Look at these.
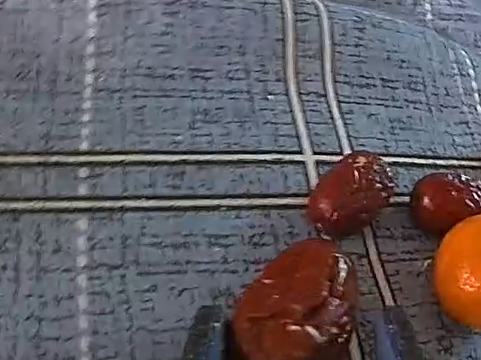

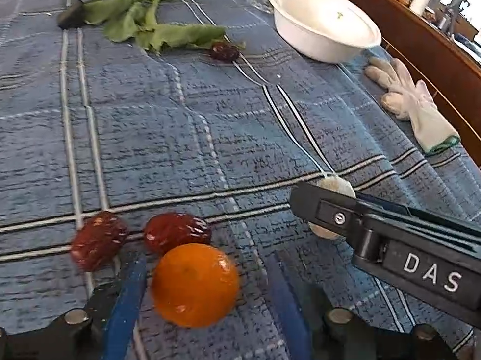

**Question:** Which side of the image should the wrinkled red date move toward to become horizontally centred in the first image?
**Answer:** left

